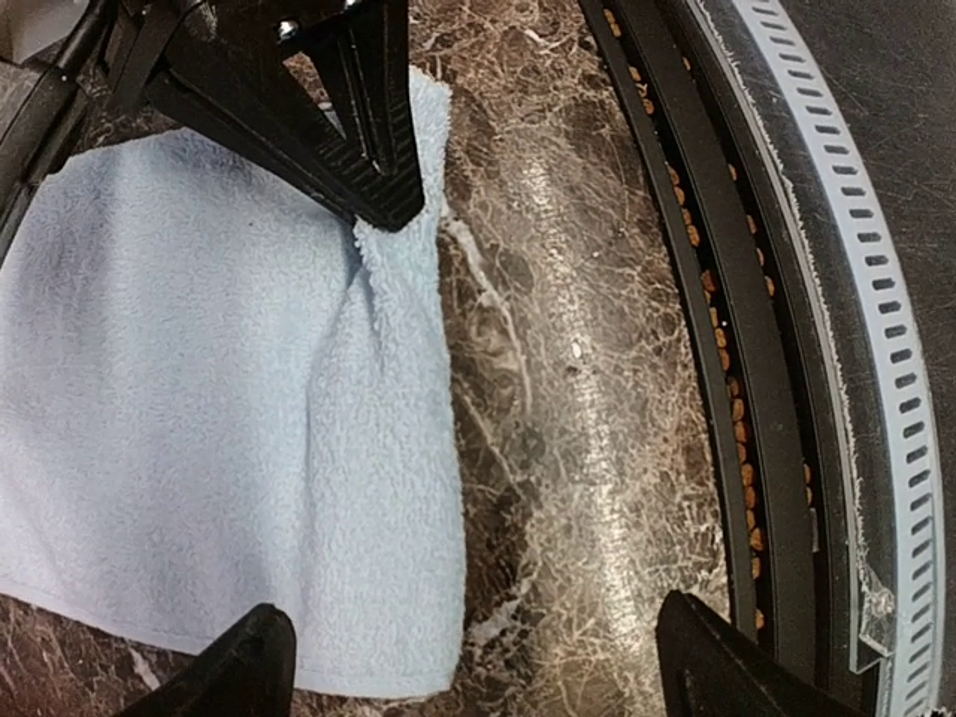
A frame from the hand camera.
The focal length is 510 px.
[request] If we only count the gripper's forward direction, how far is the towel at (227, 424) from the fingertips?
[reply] 6 centimeters along the approach axis.
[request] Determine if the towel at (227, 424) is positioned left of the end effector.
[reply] Yes
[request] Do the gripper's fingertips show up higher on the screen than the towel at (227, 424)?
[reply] No.
